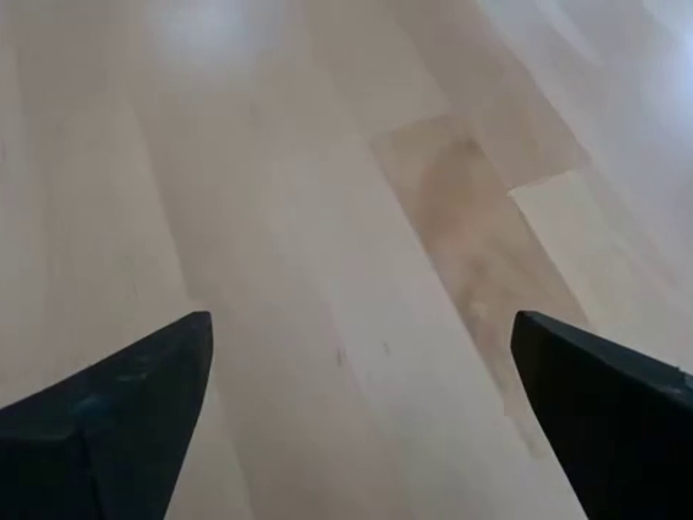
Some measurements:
The distance from the camera to the surface at (604, 224) is 211 mm.
The distance from the camera to the surface at (507, 101) is 237 mm.
The distance from the camera to the surface at (136, 200) is 190 mm.
The surface at (560, 423) lies at a distance from the surface at (507, 101) of about 186 mm.
